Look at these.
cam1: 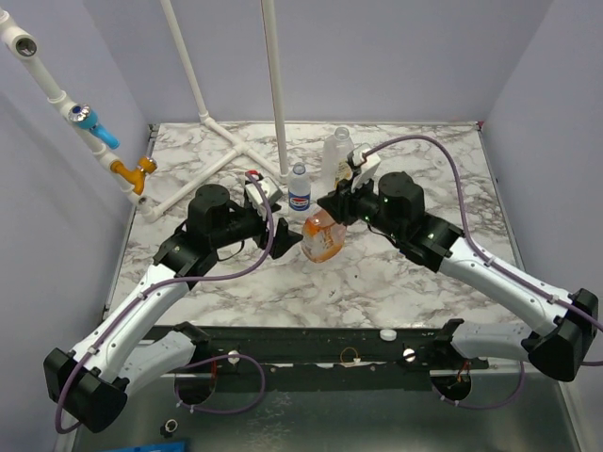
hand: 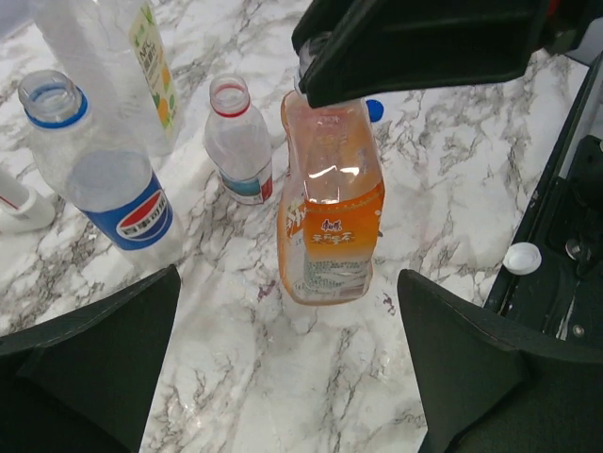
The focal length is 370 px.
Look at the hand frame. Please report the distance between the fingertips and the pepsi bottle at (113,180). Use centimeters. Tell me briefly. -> My estimate: 16cm.
